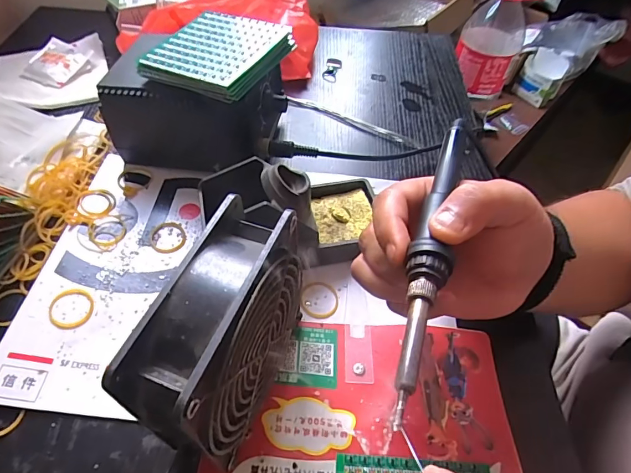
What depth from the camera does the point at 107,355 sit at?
291 mm

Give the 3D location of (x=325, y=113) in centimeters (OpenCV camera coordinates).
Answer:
(1.1, -14.1, 47.8)

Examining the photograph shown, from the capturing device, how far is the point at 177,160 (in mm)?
394

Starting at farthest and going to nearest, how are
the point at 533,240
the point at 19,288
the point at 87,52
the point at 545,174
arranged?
the point at 545,174 > the point at 87,52 > the point at 19,288 > the point at 533,240

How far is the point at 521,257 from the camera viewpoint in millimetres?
231

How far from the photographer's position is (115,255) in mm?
340

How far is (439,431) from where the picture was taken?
10.86 inches

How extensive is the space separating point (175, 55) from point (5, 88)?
25.4cm

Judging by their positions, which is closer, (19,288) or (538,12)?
(19,288)

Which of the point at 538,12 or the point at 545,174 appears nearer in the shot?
the point at 538,12

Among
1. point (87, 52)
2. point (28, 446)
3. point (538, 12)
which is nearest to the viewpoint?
point (28, 446)

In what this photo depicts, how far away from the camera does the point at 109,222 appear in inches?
14.17

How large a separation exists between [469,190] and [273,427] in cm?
18.8

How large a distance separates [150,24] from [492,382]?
18.24 inches

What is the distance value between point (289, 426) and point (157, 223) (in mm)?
206

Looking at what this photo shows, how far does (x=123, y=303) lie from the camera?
314 mm

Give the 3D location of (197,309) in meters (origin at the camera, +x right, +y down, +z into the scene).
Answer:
(-0.054, 0.034, 0.190)

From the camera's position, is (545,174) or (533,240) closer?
(533,240)

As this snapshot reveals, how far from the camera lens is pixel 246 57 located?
33.7 cm

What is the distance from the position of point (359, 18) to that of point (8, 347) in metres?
1.109

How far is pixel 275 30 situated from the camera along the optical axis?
35.8 cm

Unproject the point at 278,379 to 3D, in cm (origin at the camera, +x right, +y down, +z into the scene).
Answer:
(-2.6, 9.8, 28.6)

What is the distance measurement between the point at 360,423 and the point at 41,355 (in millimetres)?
223
